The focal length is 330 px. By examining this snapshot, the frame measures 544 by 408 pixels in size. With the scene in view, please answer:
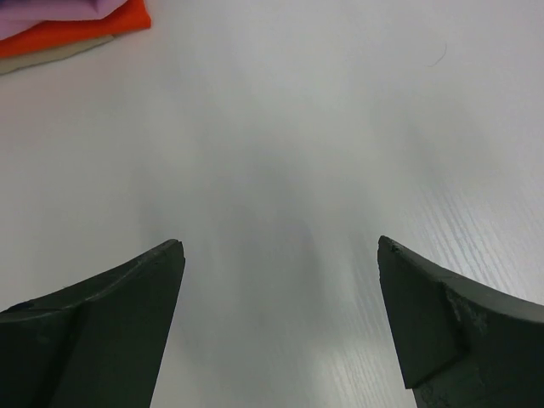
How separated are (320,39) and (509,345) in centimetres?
22.4

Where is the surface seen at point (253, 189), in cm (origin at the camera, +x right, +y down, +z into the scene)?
(-1.5, -1.0, 21.7)

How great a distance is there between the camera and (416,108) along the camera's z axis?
0.218 m

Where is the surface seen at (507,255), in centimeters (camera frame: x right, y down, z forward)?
(13.7, 3.0, 19.5)

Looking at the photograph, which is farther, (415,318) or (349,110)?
(349,110)

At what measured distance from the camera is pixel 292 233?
209mm

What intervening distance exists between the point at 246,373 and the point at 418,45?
24.1cm

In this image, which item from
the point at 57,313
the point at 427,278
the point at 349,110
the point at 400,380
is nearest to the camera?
the point at 57,313

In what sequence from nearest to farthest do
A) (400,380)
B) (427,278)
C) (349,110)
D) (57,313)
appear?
(57,313) < (427,278) < (400,380) < (349,110)

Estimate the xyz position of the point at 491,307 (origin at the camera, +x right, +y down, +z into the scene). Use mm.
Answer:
(48, 23, 73)

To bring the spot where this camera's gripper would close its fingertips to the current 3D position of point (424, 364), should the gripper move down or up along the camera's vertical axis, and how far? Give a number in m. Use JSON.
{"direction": "down", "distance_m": 0.029}

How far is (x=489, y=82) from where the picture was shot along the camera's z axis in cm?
21.7

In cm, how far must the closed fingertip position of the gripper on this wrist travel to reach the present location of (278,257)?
5.9

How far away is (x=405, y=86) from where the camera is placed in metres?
0.221

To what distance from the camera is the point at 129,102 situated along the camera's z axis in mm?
237

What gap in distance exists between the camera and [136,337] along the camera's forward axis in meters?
0.101

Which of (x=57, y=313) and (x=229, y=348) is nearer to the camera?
(x=57, y=313)

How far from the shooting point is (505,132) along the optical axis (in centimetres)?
20.9

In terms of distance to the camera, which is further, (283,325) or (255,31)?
(255,31)

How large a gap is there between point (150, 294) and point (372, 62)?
0.204 meters

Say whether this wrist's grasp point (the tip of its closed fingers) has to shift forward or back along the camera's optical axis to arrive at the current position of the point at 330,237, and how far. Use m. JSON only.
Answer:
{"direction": "forward", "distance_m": 0.057}

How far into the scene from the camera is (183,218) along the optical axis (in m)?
0.217

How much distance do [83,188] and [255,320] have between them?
0.148 m

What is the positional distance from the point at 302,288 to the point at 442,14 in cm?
21.2

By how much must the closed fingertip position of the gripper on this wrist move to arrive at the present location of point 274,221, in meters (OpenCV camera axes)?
(-0.002, -0.008, 0.062)

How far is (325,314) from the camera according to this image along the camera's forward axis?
7.80 inches

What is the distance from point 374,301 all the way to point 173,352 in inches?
4.94
